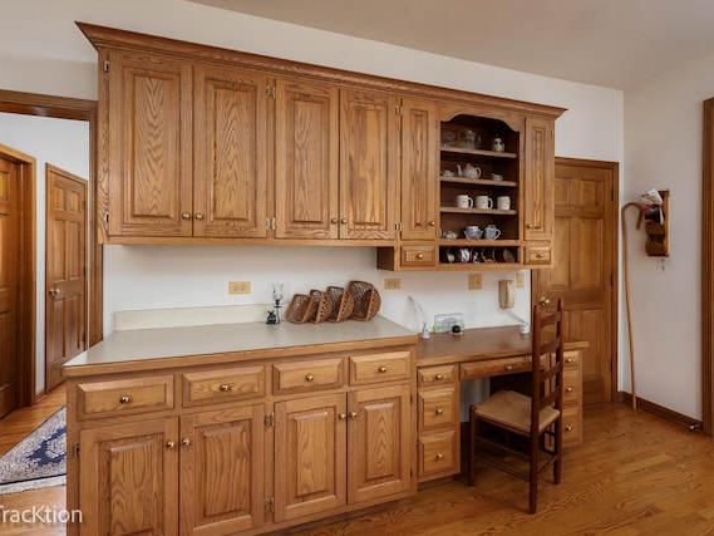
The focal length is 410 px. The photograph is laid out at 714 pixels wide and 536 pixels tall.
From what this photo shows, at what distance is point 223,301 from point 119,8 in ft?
5.67

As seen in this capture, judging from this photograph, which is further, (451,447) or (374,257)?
(374,257)

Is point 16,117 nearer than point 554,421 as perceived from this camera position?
No

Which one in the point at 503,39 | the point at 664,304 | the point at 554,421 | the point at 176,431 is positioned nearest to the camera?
the point at 176,431

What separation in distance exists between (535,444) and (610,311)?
79.3 inches

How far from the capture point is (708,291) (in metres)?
2.85

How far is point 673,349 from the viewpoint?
3.16m

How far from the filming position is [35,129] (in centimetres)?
358

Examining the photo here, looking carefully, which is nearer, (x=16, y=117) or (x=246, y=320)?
(x=246, y=320)

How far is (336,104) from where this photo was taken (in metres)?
2.30

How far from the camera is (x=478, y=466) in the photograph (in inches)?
101

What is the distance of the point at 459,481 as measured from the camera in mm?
2411

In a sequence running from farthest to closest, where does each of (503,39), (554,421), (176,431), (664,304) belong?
(664,304), (503,39), (554,421), (176,431)

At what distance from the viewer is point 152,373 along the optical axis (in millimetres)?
1740

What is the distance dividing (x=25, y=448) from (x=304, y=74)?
3.06 metres

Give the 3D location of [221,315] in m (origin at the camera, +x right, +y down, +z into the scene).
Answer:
(-0.80, 0.28, 2.45)

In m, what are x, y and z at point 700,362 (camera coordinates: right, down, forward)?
(2.60, 0.71, 2.96)

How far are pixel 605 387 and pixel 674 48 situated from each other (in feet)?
8.95

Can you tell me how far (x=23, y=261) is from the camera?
345cm

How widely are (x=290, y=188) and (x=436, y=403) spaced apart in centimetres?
143

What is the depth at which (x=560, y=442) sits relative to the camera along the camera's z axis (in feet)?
7.51

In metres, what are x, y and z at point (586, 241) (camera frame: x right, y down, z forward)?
(1.99, -0.23, 3.42)

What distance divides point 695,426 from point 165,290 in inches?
153
